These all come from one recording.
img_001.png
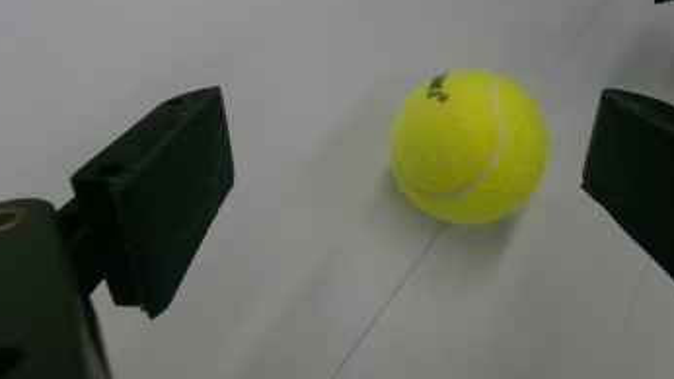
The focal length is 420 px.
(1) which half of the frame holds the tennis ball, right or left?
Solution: right
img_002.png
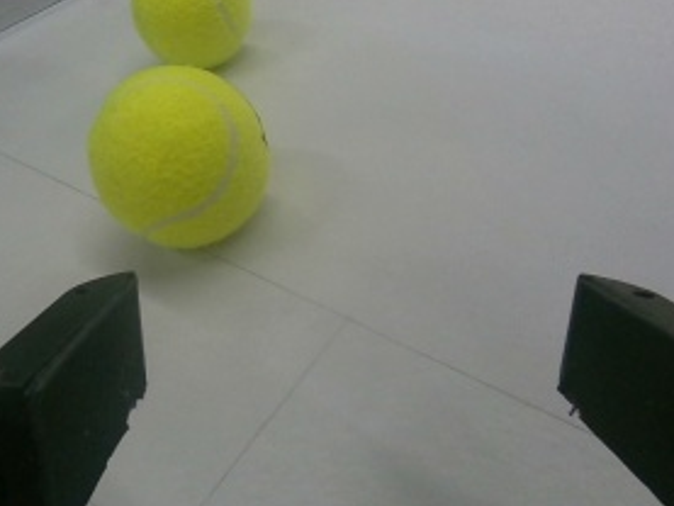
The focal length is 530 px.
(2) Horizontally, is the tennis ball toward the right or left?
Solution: left
